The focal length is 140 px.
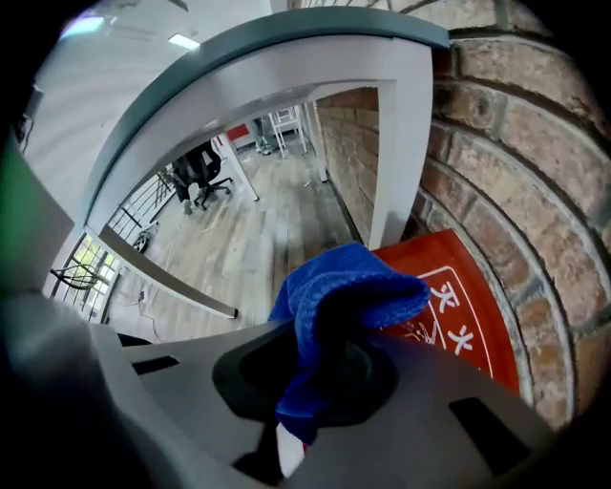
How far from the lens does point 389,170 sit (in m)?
0.186

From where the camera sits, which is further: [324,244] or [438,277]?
[324,244]

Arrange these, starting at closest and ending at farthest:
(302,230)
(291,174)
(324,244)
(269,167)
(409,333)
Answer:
(409,333) < (324,244) < (302,230) < (291,174) < (269,167)

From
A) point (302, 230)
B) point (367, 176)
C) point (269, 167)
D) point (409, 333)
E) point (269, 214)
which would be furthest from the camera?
point (269, 167)

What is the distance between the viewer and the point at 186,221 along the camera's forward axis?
5.325 feet

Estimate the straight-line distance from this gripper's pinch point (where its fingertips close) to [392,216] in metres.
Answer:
0.234

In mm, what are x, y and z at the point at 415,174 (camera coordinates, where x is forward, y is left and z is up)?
(174, -163, 108)

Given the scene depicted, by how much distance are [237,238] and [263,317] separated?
689mm

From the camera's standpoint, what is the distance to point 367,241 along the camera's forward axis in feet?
2.002

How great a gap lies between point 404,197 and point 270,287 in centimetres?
72.3

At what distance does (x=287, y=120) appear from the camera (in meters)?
2.080

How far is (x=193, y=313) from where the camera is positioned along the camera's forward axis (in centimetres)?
75.0

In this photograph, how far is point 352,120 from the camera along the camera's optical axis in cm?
39.8

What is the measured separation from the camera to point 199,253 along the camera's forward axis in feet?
3.605

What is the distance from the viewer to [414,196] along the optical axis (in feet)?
0.672

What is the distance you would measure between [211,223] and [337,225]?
1296mm

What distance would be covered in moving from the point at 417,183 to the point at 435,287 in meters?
0.172

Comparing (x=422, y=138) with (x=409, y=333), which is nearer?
(x=409, y=333)

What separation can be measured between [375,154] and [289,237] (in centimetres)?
71.3

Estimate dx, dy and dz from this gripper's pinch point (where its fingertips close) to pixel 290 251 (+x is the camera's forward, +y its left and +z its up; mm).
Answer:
(772, 95, 17)

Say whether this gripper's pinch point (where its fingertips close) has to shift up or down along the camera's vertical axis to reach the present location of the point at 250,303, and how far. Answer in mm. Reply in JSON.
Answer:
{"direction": "down", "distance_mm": 258}

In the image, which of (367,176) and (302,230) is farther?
(302,230)

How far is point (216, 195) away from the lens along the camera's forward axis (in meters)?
1.857

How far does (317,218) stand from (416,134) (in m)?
0.885

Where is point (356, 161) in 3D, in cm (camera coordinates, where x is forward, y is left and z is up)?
(50.2, -19.2, 32.8)

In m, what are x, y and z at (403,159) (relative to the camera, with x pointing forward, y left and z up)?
(0.160, -0.132, 0.118)

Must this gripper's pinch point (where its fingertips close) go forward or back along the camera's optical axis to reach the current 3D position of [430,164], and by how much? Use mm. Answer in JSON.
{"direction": "forward", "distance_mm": 64}
